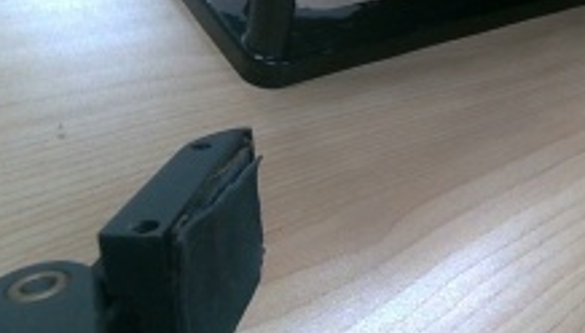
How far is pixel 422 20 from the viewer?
0.276m

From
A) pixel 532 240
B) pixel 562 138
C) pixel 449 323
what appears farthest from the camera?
pixel 562 138

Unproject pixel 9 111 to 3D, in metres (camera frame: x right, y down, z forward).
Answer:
(-0.095, -0.019, 0.219)

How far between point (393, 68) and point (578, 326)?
138 millimetres

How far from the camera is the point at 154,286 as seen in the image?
7.7 centimetres

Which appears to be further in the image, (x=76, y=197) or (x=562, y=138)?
(x=562, y=138)

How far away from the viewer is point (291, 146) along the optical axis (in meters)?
0.224

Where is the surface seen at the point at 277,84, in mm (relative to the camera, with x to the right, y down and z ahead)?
(-5, -33, 243)

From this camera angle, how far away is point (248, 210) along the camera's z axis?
10.3cm

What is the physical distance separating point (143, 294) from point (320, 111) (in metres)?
0.168

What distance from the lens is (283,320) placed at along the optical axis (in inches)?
6.91

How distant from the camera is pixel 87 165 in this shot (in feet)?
0.680

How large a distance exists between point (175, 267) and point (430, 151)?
0.170 metres

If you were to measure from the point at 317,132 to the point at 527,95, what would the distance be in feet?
0.361

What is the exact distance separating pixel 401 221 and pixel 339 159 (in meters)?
0.035

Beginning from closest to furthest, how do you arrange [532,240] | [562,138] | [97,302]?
[97,302], [532,240], [562,138]

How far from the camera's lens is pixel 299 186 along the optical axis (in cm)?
21.1

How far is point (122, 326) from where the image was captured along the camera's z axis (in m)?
0.078

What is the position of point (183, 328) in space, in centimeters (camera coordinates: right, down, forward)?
(-1.4, 2.1, 7.9)

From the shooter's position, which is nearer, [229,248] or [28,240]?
[229,248]

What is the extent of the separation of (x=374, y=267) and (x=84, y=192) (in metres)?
0.096

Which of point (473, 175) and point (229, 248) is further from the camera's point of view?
point (473, 175)

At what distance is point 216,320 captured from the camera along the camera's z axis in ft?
0.293
